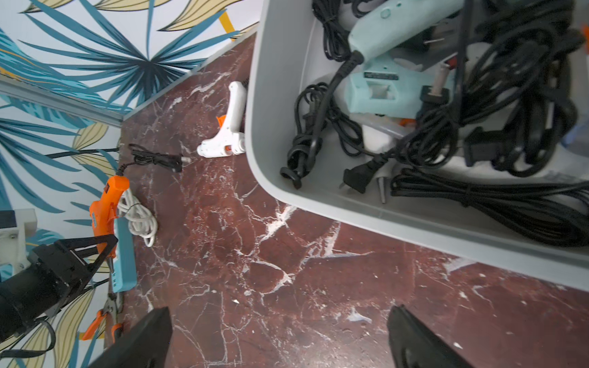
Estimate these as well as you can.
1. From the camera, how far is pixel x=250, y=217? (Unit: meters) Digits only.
0.344
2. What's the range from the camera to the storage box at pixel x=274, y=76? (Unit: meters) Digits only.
0.266
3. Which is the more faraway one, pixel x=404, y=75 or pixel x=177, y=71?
pixel x=177, y=71
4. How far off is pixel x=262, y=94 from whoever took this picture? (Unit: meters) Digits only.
0.253
